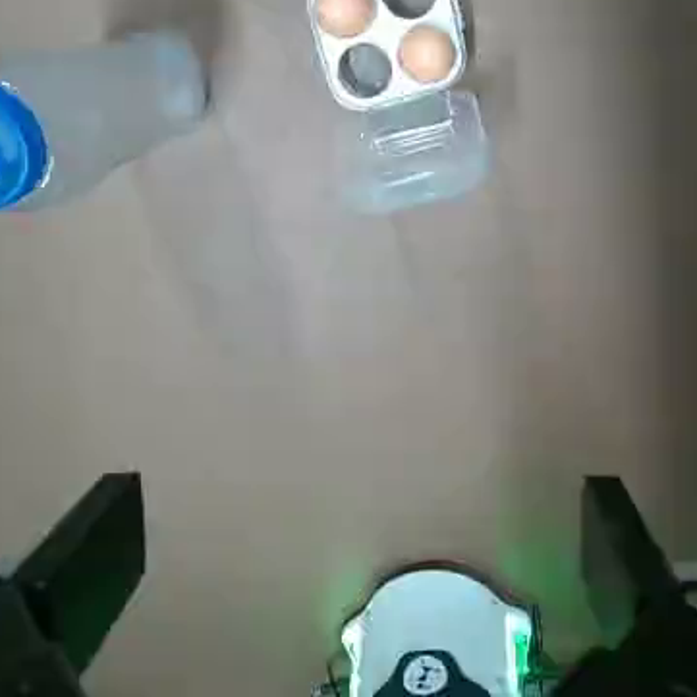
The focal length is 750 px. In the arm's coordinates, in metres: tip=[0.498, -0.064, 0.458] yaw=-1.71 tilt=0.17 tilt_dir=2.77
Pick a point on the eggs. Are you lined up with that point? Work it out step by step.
Eggs: pixel (427, 55)
Spot straight below the gripper: (423, 168)
Error right in the image ≈ 0.001 m
Error up in the image ≈ 0.067 m
Image right, in the arm's axes = (cos(yaw), sin(yaw)) = (cos(-1.71), sin(-1.71)) = (-0.139, -0.990)
Image up, in the arm's axes = (-sin(yaw), cos(yaw)) = (0.990, -0.139)
Move = error right × image right + error up × image up = 0.001 × (-0.139, -0.990) + 0.067 × (0.990, -0.139) = (0.066, -0.010) m
New position = tip + move = (0.498, -0.064) + (0.066, -0.010) = (0.564, -0.074) m
Length of the move = √(0.066² + (-0.010)²) = 0.067 m
Lined up (within 0.02 m)? 0.067 ≥ 0.02, so no
